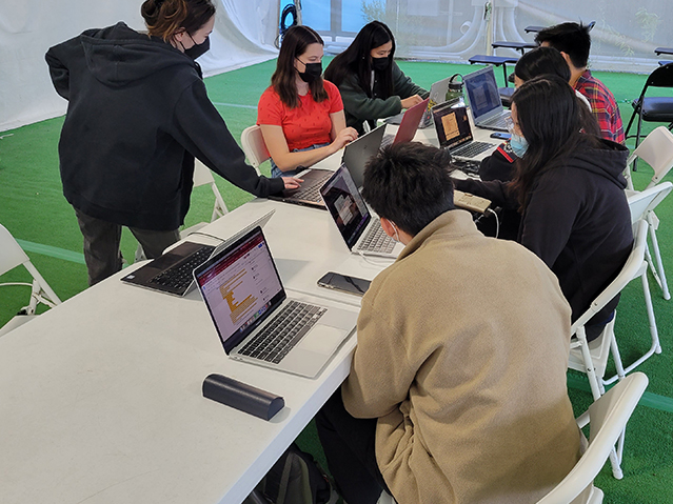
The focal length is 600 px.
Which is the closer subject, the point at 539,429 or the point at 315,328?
the point at 539,429

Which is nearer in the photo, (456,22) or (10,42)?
(10,42)

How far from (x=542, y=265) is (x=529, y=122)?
0.79 meters

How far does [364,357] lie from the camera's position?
1.27 meters

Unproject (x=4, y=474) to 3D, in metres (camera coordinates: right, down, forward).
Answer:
(-0.59, 0.39, 1.10)

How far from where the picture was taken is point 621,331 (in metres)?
2.66

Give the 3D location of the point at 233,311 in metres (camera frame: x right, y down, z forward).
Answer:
(-0.24, 0.14, 1.40)

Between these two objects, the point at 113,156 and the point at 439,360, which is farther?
the point at 113,156

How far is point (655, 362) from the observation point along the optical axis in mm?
2464

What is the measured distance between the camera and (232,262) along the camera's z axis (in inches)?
54.4

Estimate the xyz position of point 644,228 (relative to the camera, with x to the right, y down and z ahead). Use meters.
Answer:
(0.93, -0.07, 1.83)

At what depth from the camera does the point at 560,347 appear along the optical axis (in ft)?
3.93

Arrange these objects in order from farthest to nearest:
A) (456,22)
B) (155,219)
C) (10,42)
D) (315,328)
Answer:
(456,22)
(10,42)
(155,219)
(315,328)

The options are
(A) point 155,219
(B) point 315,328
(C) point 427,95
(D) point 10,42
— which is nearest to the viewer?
(B) point 315,328

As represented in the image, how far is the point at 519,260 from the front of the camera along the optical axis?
119 centimetres

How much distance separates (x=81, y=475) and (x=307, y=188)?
1515 millimetres

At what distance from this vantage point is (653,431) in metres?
2.11

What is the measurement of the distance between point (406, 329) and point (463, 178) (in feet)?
4.55

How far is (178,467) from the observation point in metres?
1.11

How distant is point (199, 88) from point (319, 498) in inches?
50.7

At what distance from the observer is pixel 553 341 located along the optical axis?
3.84 ft

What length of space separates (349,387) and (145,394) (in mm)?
445

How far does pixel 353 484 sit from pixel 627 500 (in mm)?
867
